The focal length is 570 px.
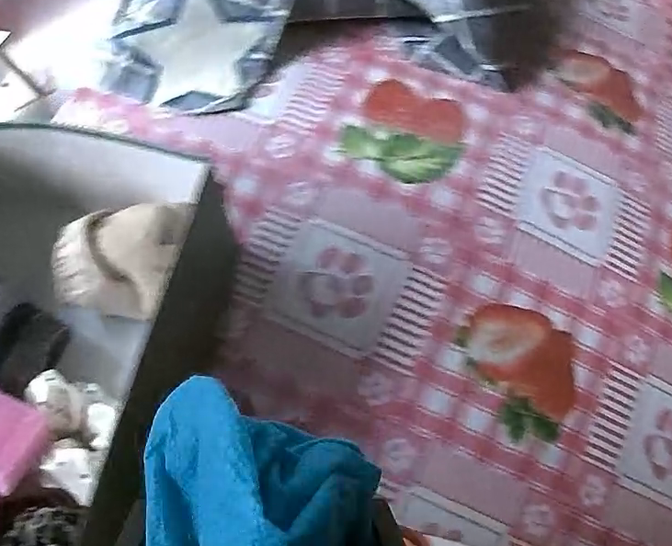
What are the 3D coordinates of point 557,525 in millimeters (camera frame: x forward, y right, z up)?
(294, 136, -142)

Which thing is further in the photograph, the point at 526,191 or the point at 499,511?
the point at 526,191

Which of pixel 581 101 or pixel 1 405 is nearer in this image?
pixel 1 405

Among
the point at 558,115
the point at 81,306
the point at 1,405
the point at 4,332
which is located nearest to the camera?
the point at 1,405

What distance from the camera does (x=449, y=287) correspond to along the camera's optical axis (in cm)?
34.9

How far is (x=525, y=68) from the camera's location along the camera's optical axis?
0.422m

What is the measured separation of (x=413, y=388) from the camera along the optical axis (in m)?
0.325

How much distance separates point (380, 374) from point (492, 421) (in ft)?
0.239

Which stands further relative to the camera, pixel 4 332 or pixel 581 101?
pixel 581 101

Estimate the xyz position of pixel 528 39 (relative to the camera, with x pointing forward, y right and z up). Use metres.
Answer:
(0.436, 0.165, 0.202)

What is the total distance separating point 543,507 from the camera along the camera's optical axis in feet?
0.979

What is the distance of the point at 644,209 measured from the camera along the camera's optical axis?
1.232ft

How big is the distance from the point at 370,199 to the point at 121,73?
0.215 meters

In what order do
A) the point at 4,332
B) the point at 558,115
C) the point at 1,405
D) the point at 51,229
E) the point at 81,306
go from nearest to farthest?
the point at 1,405
the point at 4,332
the point at 81,306
the point at 51,229
the point at 558,115

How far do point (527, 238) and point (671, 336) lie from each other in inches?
4.84

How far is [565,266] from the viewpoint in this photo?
1.172 ft

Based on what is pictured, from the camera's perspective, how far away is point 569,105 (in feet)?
1.344

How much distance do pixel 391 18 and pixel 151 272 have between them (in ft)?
0.938

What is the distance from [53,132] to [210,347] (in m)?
0.158

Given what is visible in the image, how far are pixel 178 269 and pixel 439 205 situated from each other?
18.8 centimetres

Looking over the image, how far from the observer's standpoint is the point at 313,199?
371mm

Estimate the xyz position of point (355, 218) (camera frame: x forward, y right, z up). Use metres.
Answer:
(0.366, 0.013, 0.035)

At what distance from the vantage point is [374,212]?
0.368 metres
